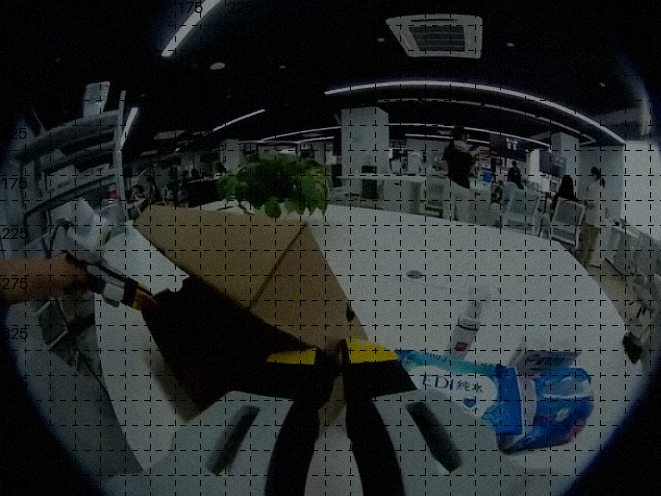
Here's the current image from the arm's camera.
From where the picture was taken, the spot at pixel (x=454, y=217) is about 2.4 metres away.
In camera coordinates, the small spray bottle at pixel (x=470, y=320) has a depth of 0.2 metres.
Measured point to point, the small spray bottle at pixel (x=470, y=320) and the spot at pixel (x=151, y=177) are 6.5 metres apart.
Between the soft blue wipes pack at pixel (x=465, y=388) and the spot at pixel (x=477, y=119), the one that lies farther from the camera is the spot at pixel (x=477, y=119).
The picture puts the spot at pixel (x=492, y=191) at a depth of 2.3 metres.
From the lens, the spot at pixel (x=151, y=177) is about 4.0 metres away.
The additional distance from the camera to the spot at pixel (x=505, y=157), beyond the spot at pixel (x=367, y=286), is 1.6 metres.
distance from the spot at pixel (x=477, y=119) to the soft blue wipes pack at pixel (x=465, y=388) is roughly 6.3 metres
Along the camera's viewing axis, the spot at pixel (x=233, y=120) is 4.5 metres out.
